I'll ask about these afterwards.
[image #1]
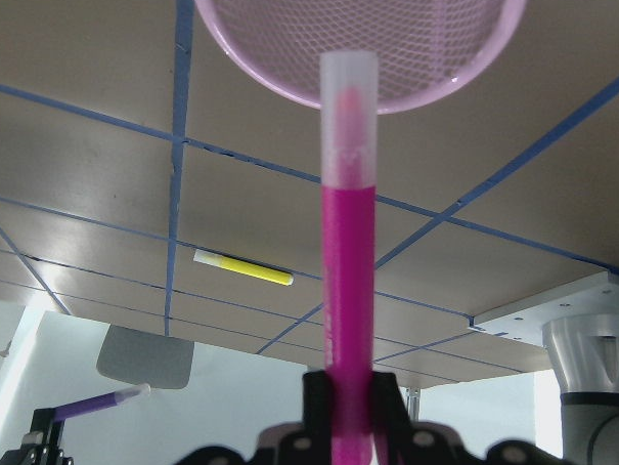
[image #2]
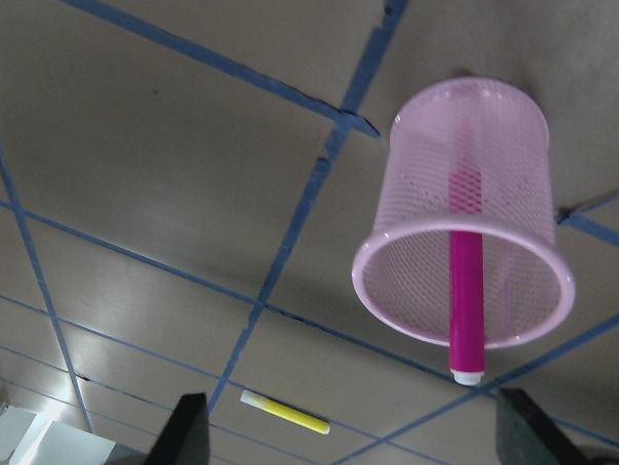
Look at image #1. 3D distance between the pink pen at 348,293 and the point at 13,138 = 41.3 centimetres.
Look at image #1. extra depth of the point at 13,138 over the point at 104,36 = 13.4 centimetres.
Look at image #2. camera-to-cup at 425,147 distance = 20.9 centimetres.
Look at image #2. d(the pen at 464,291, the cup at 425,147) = 6.5 centimetres.
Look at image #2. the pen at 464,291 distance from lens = 20.7 centimetres.
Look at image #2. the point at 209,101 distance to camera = 28.2 centimetres.
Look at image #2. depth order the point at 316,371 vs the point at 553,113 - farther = The point at 316,371.
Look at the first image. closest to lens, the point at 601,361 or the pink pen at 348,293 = The pink pen at 348,293.
